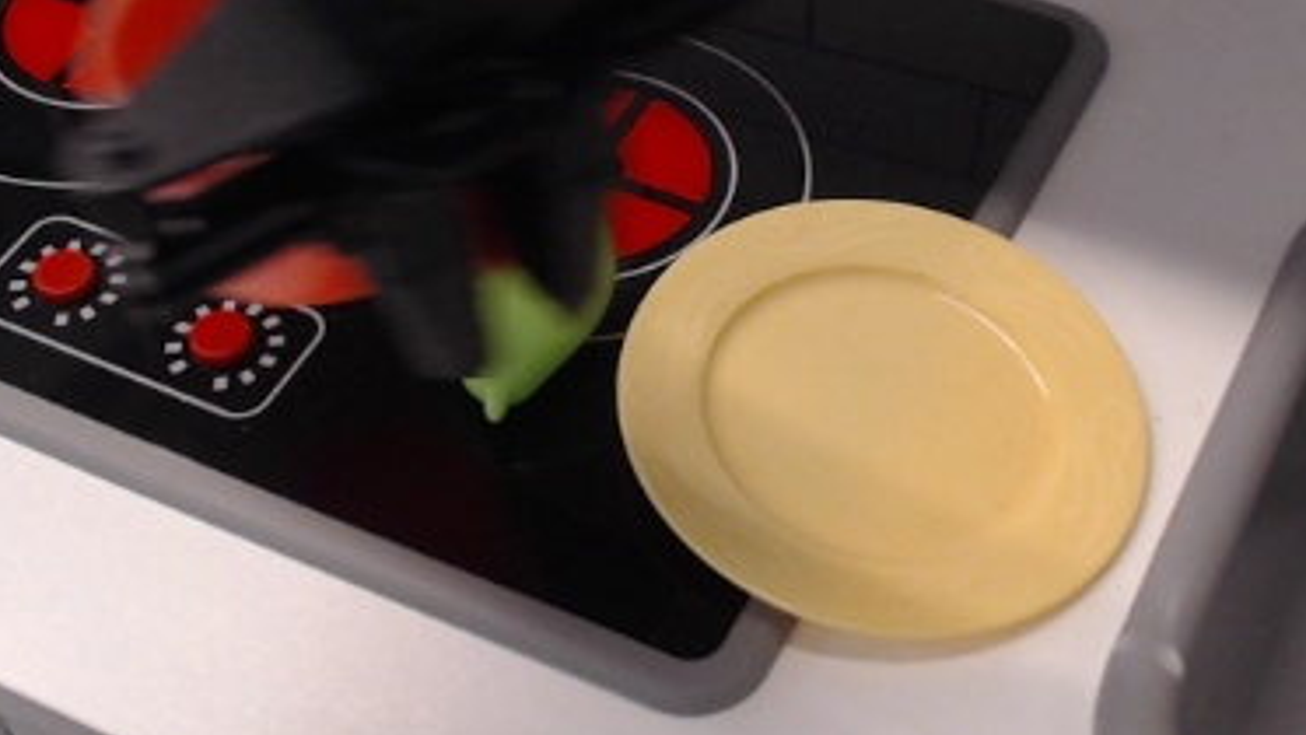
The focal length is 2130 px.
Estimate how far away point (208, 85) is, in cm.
27.7
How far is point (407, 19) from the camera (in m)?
0.27
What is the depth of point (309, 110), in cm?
27.4
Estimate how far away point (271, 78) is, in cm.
27.7
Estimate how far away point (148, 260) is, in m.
0.28
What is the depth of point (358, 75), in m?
0.28
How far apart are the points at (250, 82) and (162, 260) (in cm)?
2.8
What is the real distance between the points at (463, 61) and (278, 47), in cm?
2.5
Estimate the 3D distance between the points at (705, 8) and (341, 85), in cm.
6.4
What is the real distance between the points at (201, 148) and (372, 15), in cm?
2.8
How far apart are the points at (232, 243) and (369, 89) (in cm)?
3.1
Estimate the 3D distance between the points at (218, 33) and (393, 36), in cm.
2.7
